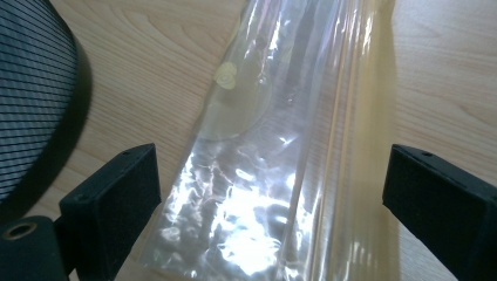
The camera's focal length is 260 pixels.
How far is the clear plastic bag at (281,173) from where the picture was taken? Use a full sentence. The clear plastic bag at (281,173) has a depth from the camera of 12.0 cm.
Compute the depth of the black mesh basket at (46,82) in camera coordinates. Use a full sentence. The black mesh basket at (46,82) lies at roughly 12.0 cm from the camera.
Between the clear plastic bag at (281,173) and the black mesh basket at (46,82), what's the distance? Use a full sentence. A string stretched from the clear plastic bag at (281,173) to the black mesh basket at (46,82) would measure 12.0 cm.
